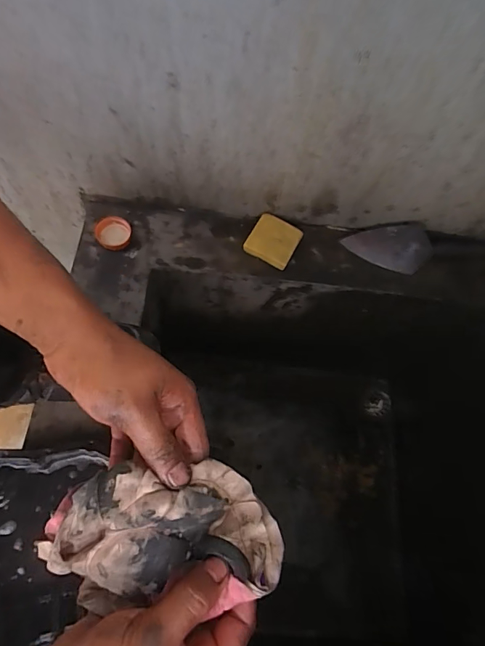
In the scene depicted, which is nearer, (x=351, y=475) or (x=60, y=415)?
(x=60, y=415)

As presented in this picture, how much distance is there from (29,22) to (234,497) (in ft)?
1.648

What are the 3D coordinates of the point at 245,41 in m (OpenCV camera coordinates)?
(0.003, -0.290, 0.422)

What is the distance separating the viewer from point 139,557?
0.859 feet

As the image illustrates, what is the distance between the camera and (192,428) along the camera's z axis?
0.290m

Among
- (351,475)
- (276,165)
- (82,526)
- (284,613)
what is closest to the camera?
(82,526)

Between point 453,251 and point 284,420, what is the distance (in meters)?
0.630

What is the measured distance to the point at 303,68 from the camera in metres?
0.443

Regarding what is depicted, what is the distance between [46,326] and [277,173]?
430mm

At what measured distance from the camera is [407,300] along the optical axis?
0.692m

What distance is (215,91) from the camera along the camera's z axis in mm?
480

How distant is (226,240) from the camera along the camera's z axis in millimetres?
686

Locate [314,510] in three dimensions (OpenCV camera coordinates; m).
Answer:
(0.177, 0.466, 1.018)

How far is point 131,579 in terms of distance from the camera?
262 millimetres

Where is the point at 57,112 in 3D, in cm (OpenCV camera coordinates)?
(-23.7, -27.1, 52.7)

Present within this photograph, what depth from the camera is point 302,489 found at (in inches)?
41.40

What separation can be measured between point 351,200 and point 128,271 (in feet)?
1.195

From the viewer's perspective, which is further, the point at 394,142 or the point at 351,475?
the point at 351,475

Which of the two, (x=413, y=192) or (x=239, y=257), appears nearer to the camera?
(x=413, y=192)

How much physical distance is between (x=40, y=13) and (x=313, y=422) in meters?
0.989

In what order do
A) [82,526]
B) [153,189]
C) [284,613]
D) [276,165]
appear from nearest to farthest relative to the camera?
[82,526] → [276,165] → [153,189] → [284,613]

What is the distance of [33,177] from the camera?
645 millimetres

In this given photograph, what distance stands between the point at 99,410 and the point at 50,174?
521 mm
